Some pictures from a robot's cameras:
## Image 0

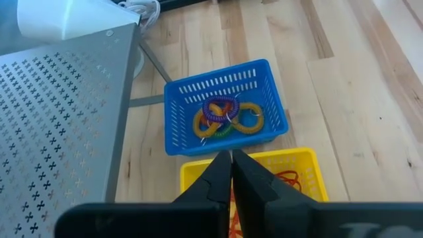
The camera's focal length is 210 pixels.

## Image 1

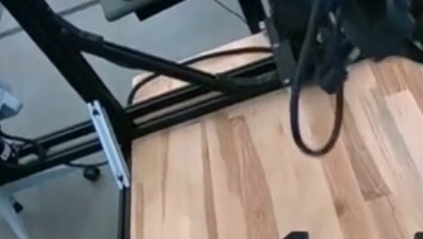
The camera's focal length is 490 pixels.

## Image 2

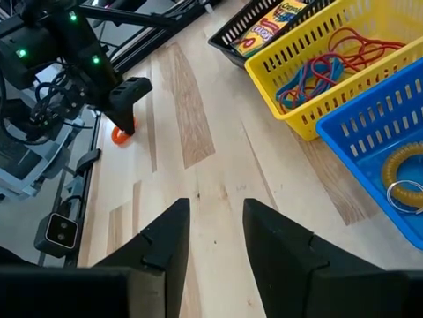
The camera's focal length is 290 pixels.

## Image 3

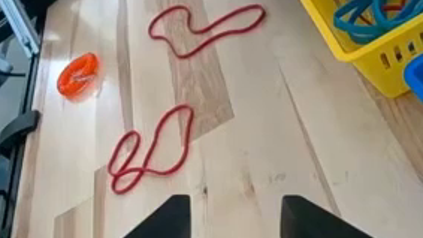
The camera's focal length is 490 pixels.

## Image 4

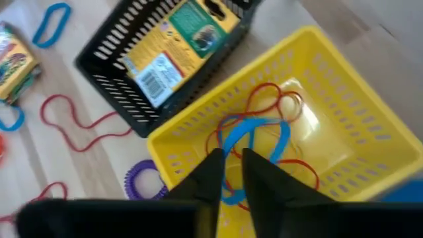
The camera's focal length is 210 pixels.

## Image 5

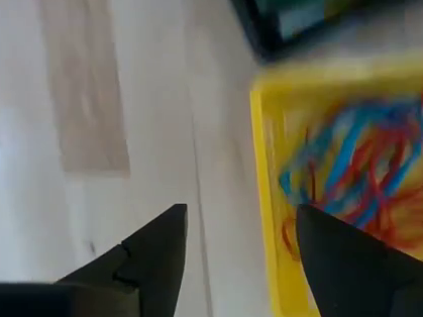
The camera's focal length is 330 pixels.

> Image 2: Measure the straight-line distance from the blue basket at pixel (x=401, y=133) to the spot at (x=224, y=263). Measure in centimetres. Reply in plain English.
Straight-line distance, the blue basket at pixel (x=401, y=133) to the spot at (x=224, y=263): 18.4 centimetres.
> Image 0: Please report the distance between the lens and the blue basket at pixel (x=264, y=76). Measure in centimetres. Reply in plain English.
The blue basket at pixel (x=264, y=76) lies at roughly 30.5 centimetres from the camera.
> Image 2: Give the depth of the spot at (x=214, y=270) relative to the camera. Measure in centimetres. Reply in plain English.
Along the camera's viewing axis, the spot at (x=214, y=270) is 26.4 centimetres out.
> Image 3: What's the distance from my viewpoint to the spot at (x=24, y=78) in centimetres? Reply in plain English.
From the lens, the spot at (x=24, y=78) is about 61.3 centimetres away.
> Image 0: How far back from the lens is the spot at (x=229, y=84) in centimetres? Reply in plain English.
The photo places the spot at (x=229, y=84) at a depth of 32.9 centimetres.
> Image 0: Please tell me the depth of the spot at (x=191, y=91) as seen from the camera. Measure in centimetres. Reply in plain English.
The distance from the camera to the spot at (x=191, y=91) comes out to 33.3 centimetres.
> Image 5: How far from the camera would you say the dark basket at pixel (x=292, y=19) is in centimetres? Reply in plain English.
As far as I can tell, the dark basket at pixel (x=292, y=19) is 15.8 centimetres from the camera.
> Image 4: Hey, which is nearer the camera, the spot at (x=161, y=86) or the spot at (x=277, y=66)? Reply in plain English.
Of the two, the spot at (x=161, y=86) and the spot at (x=277, y=66), the one nearest the camera is the spot at (x=277, y=66).
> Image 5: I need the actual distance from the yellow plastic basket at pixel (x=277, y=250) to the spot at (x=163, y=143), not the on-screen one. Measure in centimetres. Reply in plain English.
The yellow plastic basket at pixel (x=277, y=250) and the spot at (x=163, y=143) sit about 9.5 centimetres from each other.
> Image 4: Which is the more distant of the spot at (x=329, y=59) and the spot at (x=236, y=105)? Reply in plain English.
Between the spot at (x=329, y=59) and the spot at (x=236, y=105), the object deeper in the scene is the spot at (x=236, y=105).
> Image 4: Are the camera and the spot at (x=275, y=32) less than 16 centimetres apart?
nope
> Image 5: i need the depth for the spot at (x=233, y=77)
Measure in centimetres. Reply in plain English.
The z-distance from the camera to the spot at (x=233, y=77) is 19.4 centimetres.
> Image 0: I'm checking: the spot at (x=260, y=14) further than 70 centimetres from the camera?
nope
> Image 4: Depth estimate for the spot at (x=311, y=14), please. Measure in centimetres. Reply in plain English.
The distance from the camera to the spot at (x=311, y=14) is 20.7 centimetres.
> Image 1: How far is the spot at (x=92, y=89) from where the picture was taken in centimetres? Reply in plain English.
The camera depth at the spot at (x=92, y=89) is 87.6 centimetres.
